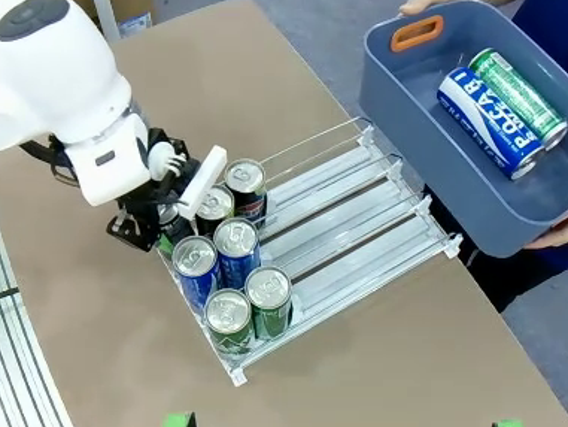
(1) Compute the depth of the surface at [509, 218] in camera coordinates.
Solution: 487 millimetres
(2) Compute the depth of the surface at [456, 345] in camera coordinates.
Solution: 696 millimetres
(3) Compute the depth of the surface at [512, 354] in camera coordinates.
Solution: 688 millimetres
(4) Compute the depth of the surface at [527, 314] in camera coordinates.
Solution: 1678 millimetres
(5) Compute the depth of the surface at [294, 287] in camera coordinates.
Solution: 734 millimetres
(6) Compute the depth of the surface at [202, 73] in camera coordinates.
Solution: 940 millimetres
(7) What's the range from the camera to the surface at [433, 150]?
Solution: 552 millimetres
